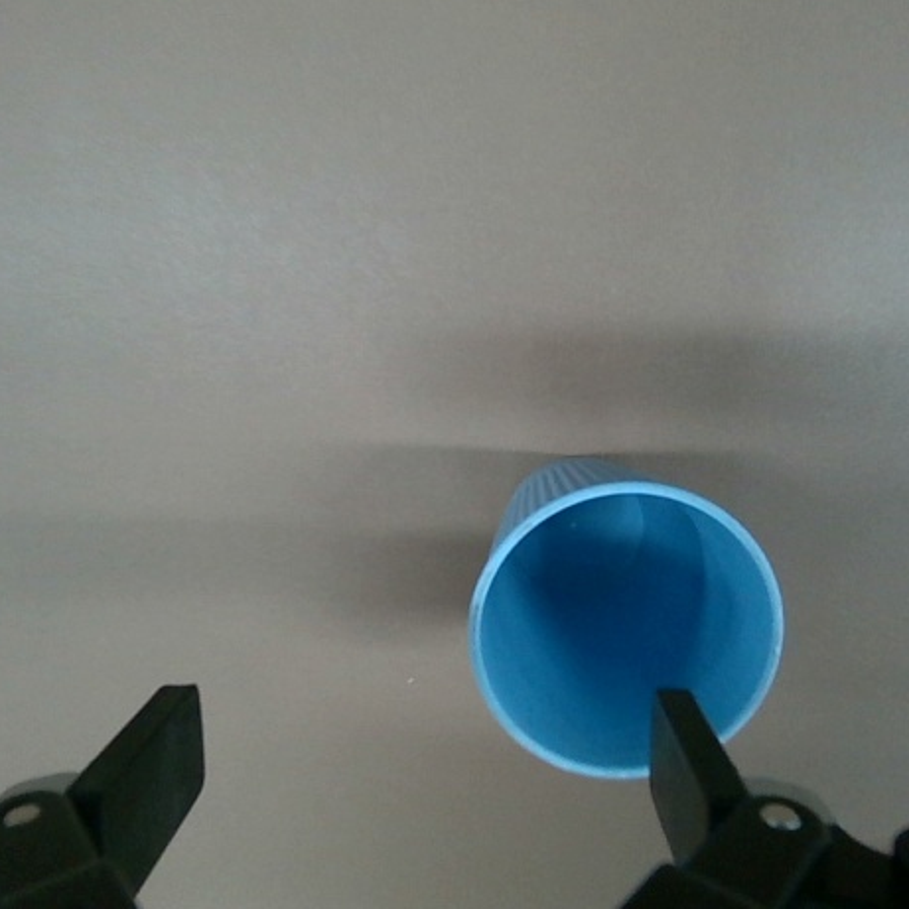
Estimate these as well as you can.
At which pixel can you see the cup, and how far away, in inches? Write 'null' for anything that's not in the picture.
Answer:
(626, 622), 10.7 inches
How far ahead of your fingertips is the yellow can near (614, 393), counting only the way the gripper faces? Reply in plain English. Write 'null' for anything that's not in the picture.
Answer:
null
